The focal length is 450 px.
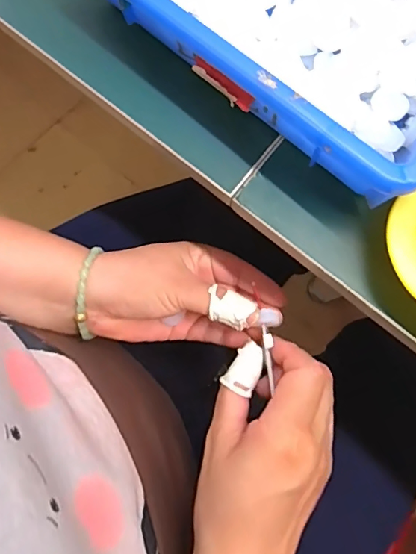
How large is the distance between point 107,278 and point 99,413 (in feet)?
0.265

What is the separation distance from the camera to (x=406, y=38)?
23.2cm

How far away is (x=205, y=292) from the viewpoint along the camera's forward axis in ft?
1.059

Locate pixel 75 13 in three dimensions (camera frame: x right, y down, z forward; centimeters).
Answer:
(-9.2, -18.3, 27.8)

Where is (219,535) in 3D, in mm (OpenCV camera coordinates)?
(9, 127, 287)

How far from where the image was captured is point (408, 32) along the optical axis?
23.1cm

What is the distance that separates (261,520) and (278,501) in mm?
13

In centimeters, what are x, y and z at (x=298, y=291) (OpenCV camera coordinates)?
(19.3, 1.2, 95.8)

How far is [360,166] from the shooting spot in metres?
0.197

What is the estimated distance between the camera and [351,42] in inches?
9.41

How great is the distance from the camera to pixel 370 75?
236 millimetres

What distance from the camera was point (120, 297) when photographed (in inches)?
12.71

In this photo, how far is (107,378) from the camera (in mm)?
374

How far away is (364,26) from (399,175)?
0.117 m

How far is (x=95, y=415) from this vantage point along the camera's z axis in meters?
0.305
